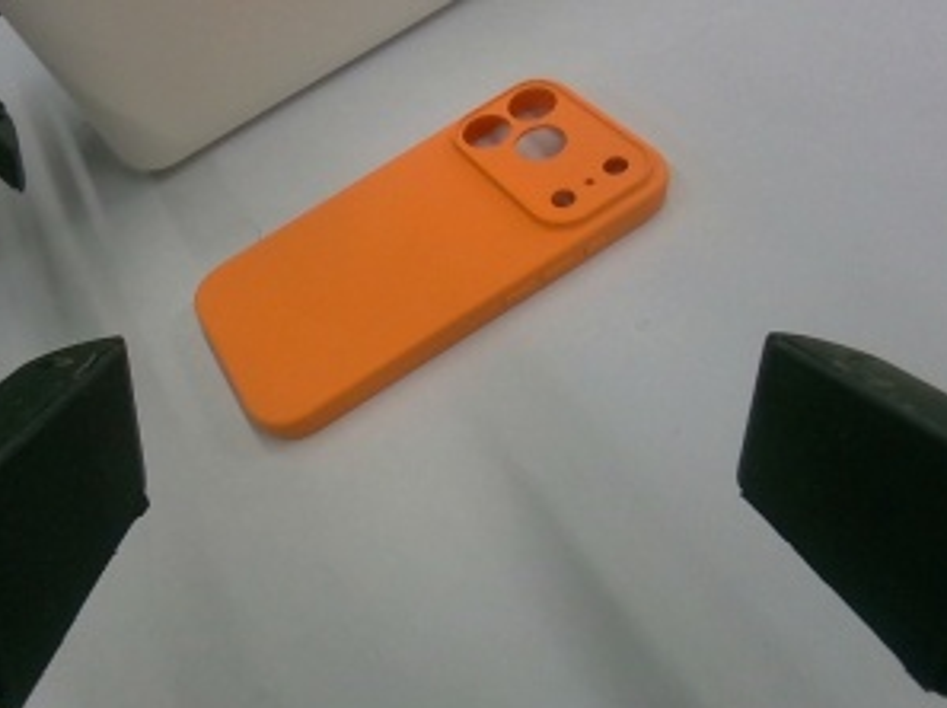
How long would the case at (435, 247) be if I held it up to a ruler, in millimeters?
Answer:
149 millimeters.
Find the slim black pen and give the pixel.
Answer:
No slim black pen in view.
